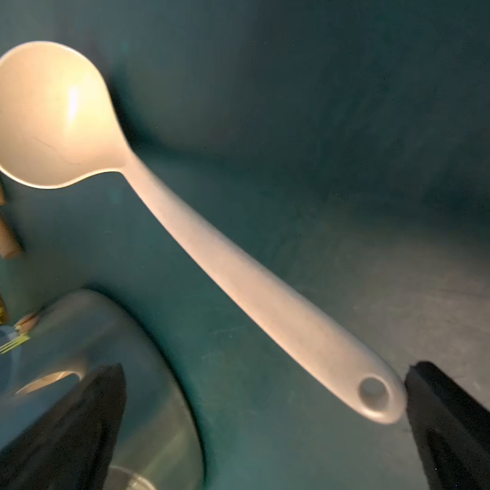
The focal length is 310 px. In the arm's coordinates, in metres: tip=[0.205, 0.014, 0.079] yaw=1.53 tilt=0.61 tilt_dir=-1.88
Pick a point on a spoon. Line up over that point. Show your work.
Spoon: at (247, 294)
Where the gripper would land: (290, 351)
Gap right in the image ≈ -0.023 m
Gap up in the image ≈ 0.012 m
Image right, in the arm's axes = (cos(yaw), sin(yaw)) = (cos(1.53), sin(1.53)) = (0.041, 0.999)
Image up, in the arm's axes = (-sin(yaw), cos(yaw)) = (-0.999, 0.041)
Move = gap right × image right + gap up × image up = -0.023 × (0.041, 0.999) + 0.012 × (-0.999, 0.041) = (-0.013, -0.022) m
Target = tip + move = (0.205, 0.014) + (-0.013, -0.022) = (0.192, -0.008) m
Length of the move = √((-0.013)² + (-0.022)²) = 0.026 m
Lined up to begin with (within 0.02 m)? 0.026 ≥ 0.02, so no
